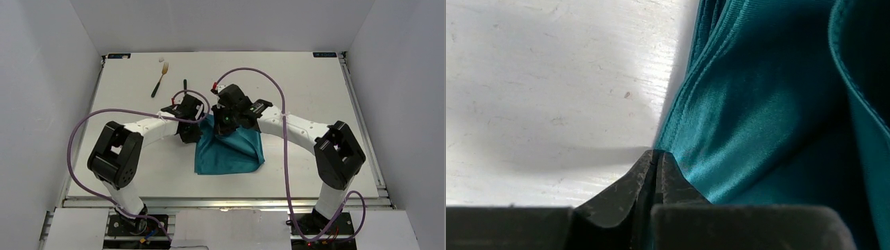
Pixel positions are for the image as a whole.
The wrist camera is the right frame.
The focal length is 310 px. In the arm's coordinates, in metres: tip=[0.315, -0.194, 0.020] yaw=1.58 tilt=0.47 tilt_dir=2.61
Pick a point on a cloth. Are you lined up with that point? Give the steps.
Cloth: at (780, 105)
Spot straight below the gripper: (655, 153)
Gap right in the picture ≈ 0.054 m
Gap up in the picture ≈ 0.026 m
Picture right, in the arm's axes = (cos(yaw), sin(yaw)) = (cos(1.58), sin(1.58)) = (-0.009, 1.000)
Picture up, in the arm's axes = (-sin(yaw), cos(yaw)) = (-1.000, -0.009)
Move = gap right × picture right + gap up × picture up = 0.054 × (-0.009, 1.000) + 0.026 × (-1.000, -0.009) = (-0.026, 0.054) m
New position = tip + move = (0.315, -0.194) + (-0.026, 0.054) = (0.289, -0.140) m
Distance to move = √((-0.026)² + 0.054²) = 0.060 m
Lined up (within 0.02 m)? 0.060 ≥ 0.02, so no
